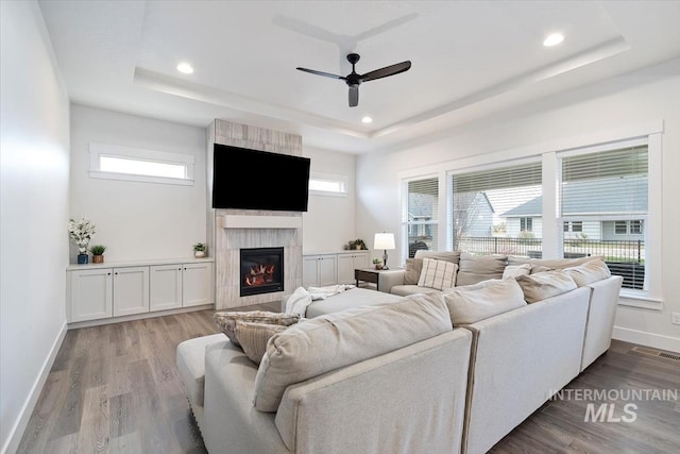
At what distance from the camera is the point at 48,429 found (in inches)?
76.8

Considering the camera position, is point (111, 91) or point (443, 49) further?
point (111, 91)

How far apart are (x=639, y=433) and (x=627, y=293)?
208 centimetres

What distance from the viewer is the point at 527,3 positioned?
2527mm

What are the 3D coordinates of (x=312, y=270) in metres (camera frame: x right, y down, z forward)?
(-0.50, 0.80, 5.92)

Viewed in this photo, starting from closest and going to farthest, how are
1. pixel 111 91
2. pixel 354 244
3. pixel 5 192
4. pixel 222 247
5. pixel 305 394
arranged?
pixel 305 394 < pixel 5 192 < pixel 111 91 < pixel 222 247 < pixel 354 244

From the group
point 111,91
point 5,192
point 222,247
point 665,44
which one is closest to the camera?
point 5,192

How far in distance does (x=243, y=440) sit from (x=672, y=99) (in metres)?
4.58

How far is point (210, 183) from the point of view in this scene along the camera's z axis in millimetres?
4879

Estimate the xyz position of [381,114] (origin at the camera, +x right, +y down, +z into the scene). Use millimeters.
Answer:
(639, -1715, 4895)

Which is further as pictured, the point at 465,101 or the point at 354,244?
the point at 354,244

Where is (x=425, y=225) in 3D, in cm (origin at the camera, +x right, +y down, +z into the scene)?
(152, -2, 571)

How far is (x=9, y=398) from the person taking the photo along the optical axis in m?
1.74

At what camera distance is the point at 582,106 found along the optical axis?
3.72 metres

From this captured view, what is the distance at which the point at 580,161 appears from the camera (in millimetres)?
3838

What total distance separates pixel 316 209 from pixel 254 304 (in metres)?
2.21

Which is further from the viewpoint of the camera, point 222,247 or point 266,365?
point 222,247

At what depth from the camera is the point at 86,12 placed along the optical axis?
242 centimetres

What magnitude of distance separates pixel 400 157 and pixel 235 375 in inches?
207

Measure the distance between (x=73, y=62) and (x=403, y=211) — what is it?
490 cm

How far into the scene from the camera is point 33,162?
224 cm

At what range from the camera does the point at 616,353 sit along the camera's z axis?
10.2 feet

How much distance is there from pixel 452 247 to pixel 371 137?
2.36 m
